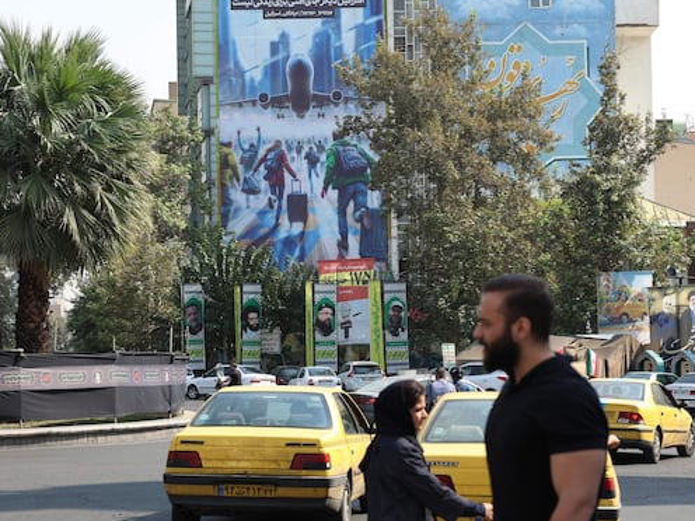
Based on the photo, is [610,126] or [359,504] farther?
[610,126]

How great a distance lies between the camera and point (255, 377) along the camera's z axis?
171 feet

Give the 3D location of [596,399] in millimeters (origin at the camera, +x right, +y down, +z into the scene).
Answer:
(813, 456, 4265)

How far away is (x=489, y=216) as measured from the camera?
5467 cm

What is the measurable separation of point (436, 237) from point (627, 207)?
8.68m

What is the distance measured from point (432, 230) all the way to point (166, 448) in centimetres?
3101

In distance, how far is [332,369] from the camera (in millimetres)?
55681

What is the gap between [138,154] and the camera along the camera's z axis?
93.7 ft

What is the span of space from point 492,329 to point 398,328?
52.6 meters

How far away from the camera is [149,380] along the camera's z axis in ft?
101

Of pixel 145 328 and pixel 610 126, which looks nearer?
pixel 610 126

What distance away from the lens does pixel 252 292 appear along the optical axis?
64.0 metres

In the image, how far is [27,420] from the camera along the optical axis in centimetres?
2774

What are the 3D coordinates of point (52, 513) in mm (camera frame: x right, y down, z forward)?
(-3255, 2793, 14576)

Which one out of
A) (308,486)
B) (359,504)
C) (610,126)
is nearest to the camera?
(308,486)

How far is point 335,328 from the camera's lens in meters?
59.0

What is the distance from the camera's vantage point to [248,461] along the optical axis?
12.2 m

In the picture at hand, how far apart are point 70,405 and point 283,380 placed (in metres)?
23.2

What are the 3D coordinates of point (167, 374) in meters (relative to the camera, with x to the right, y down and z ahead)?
(-4.29, 2.73, 31.47)

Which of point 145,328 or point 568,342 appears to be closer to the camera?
point 568,342

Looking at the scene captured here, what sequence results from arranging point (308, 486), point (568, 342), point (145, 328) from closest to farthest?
1. point (308, 486)
2. point (568, 342)
3. point (145, 328)

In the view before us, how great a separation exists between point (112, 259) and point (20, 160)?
2.78 metres

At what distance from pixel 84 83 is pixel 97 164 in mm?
1728
